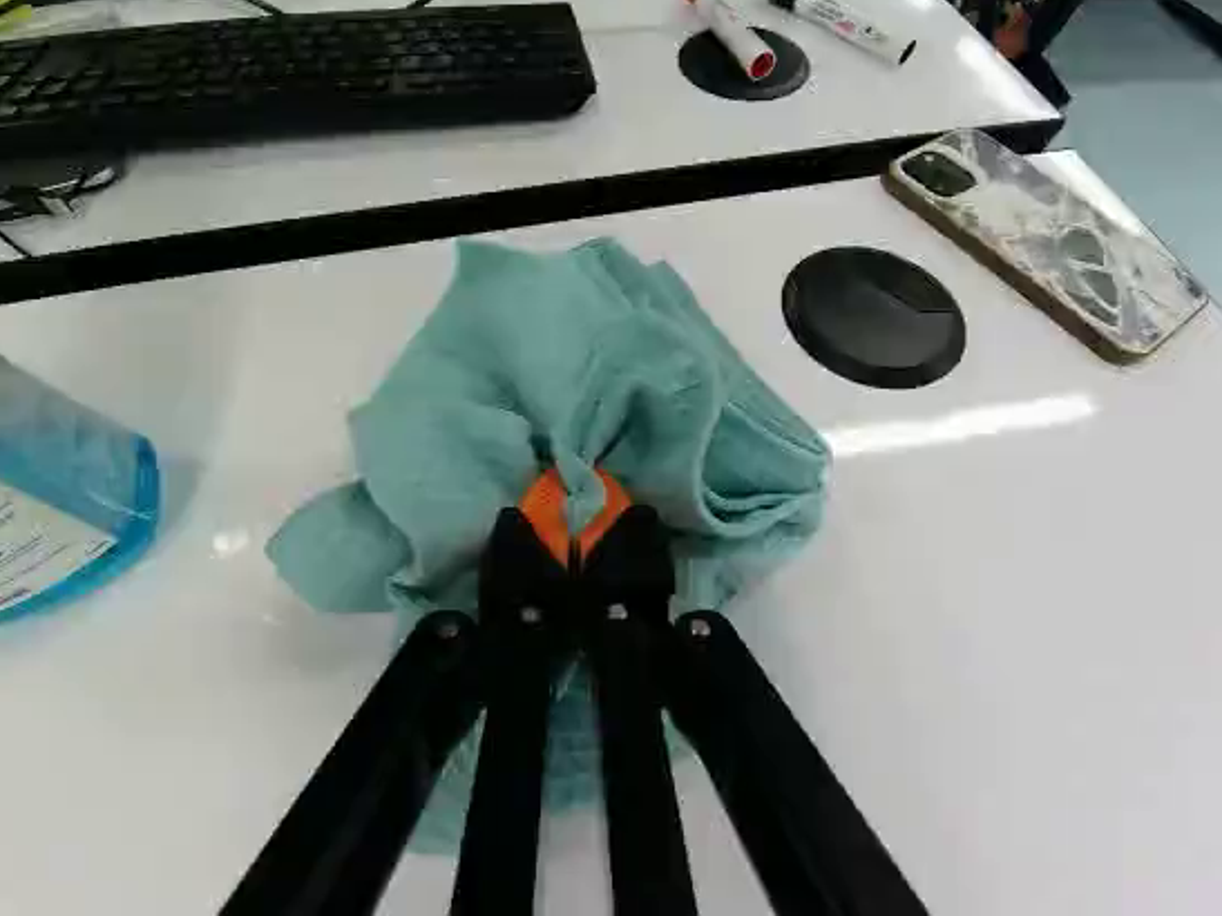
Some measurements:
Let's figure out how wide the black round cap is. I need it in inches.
Something like 3.6 inches.
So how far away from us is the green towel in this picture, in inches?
6.3 inches, roughly.
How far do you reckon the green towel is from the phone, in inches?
roughly 12.6 inches
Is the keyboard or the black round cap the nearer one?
The black round cap is nearer.
